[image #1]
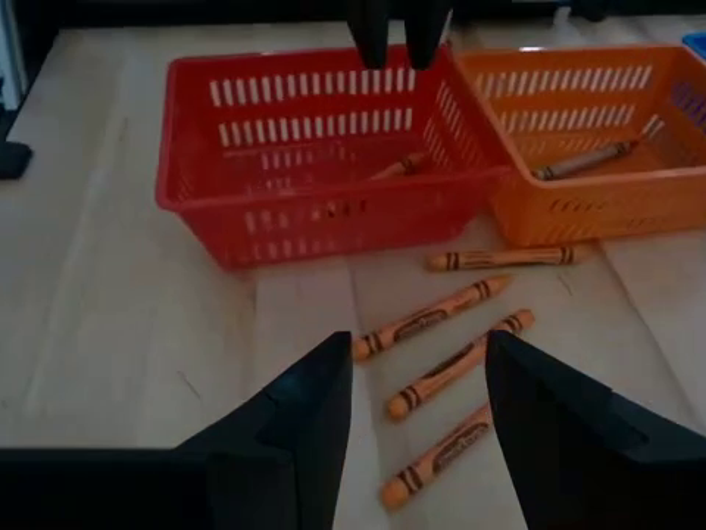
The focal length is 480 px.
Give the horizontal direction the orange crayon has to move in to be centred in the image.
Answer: Left
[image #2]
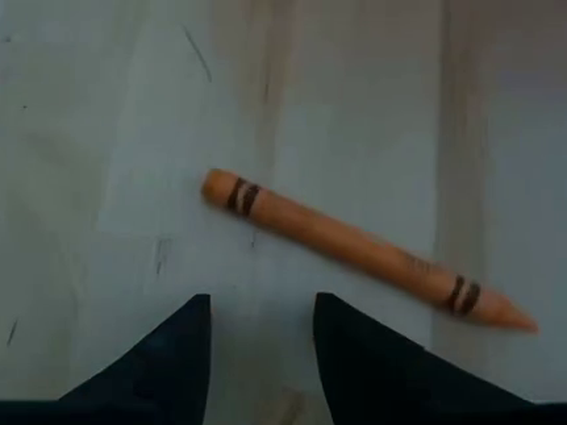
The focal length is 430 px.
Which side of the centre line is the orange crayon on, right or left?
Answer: Right
